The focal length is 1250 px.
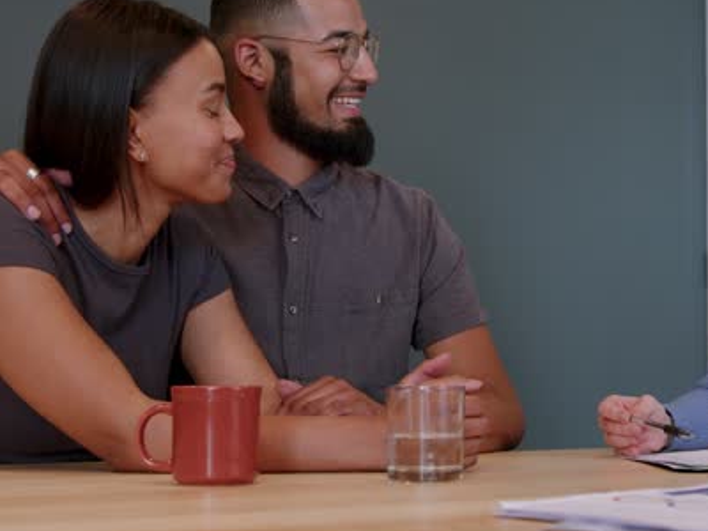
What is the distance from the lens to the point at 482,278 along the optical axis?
11.8 ft

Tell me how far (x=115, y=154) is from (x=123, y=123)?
0.16ft

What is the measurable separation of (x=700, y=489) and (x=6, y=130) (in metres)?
2.34

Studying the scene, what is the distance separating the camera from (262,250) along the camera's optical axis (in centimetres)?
225

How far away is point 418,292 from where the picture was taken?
234 centimetres

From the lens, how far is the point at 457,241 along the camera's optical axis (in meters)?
2.41

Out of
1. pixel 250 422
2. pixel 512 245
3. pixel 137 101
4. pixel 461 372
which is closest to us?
pixel 250 422

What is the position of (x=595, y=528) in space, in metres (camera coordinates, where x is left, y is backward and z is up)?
(-0.16, -0.80, -0.17)

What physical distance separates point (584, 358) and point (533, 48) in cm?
95

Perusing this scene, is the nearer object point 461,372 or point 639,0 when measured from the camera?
point 461,372

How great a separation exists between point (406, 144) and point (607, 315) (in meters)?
0.86

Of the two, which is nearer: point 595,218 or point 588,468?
point 588,468

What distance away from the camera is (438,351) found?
2313 mm

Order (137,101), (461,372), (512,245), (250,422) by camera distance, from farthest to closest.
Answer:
(512,245)
(461,372)
(137,101)
(250,422)

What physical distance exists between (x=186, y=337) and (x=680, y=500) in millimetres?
1080

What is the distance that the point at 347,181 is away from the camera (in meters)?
2.38

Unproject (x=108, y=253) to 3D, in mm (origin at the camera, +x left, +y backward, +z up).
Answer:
(331, -1740, 16)

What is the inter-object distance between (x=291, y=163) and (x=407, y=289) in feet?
1.06

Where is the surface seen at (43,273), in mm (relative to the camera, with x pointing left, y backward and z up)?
(359, -1494, -9)

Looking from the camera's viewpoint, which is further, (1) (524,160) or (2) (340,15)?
(1) (524,160)

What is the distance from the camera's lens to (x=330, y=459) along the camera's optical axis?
138cm

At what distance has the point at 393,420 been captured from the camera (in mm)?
1253

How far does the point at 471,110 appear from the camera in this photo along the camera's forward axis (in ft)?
11.8
